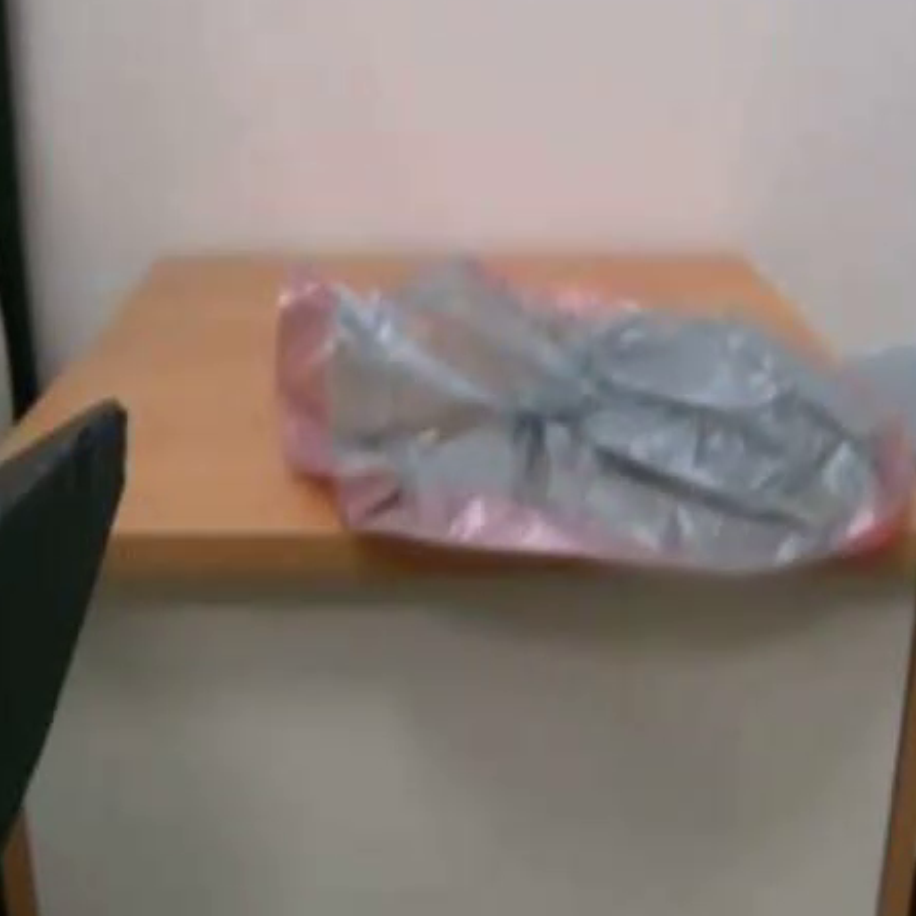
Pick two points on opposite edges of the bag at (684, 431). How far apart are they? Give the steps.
Actual size: about 24.8 cm
Endpoints: (277, 380), (915, 460)
Size in pixels = sqrt((915 - 277)^2 + (460 - 380)^2) = 643 px
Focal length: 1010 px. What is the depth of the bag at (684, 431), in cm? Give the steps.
Distance from the camera = focal length * actual size / size in pixels = 1010 * 24.8 / 643 = 39.0 cm
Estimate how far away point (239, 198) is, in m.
0.687
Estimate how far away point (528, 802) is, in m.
0.412
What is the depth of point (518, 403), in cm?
40.3
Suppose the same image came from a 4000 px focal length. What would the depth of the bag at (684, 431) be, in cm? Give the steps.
Distance from the camera = focal length * actual size / size in pixels = 4000 * 24.8 / 643 = 154.3 cm
